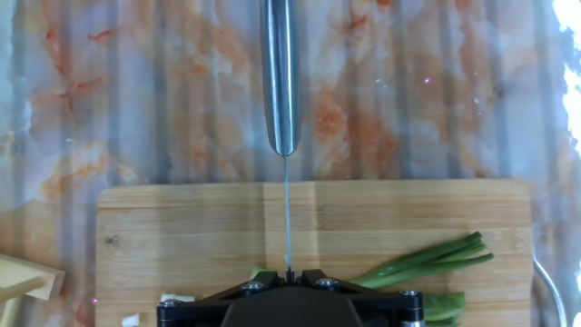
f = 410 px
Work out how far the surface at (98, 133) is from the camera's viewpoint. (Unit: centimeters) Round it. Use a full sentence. From where the picture was taken, the surface at (98, 133) is about 35 centimeters away.
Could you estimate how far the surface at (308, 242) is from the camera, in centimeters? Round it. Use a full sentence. The surface at (308, 242) appears at a camera distance of 32 centimeters.
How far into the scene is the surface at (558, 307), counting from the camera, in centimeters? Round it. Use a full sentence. The surface at (558, 307) has a depth from the camera of 33 centimeters.
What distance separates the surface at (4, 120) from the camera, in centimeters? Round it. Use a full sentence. The z-distance from the camera to the surface at (4, 120) is 35 centimeters.
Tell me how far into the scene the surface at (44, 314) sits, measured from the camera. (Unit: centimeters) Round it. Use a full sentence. The image puts the surface at (44, 314) at a depth of 34 centimeters.
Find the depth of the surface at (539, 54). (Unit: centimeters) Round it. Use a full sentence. Looking through the camera, the surface at (539, 54) is about 35 centimeters away.
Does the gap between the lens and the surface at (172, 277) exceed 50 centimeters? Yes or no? no
